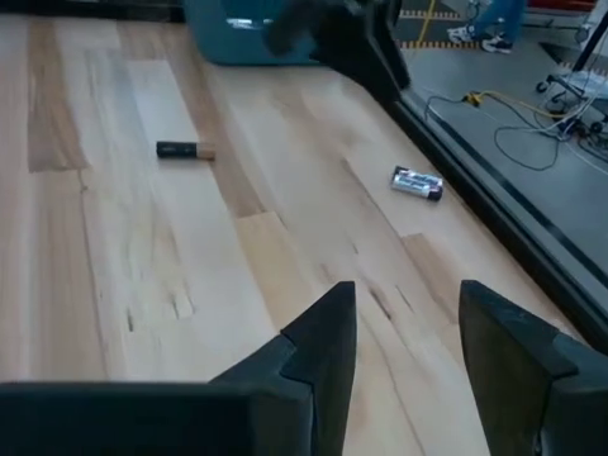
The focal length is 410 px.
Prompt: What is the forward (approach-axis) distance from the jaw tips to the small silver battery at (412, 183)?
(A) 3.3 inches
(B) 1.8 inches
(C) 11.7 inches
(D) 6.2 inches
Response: C

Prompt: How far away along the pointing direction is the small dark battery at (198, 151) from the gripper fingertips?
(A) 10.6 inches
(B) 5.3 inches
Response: A

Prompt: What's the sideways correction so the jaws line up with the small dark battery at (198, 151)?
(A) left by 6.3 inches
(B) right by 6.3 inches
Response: A

